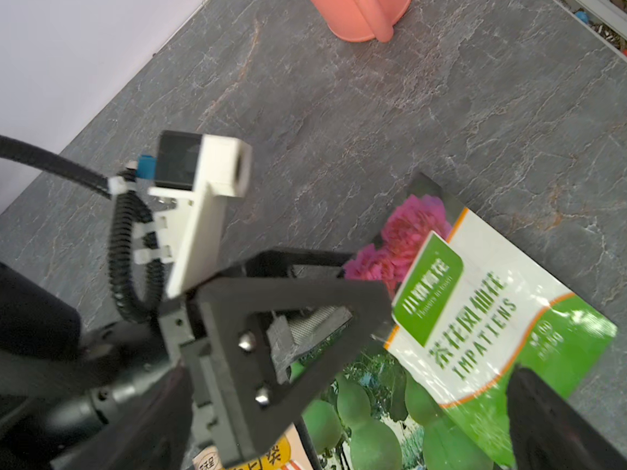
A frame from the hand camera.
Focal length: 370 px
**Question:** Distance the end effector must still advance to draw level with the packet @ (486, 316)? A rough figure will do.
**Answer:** around 11 cm

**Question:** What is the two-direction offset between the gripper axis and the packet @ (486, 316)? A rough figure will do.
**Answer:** 9 cm to the right, 8 cm down

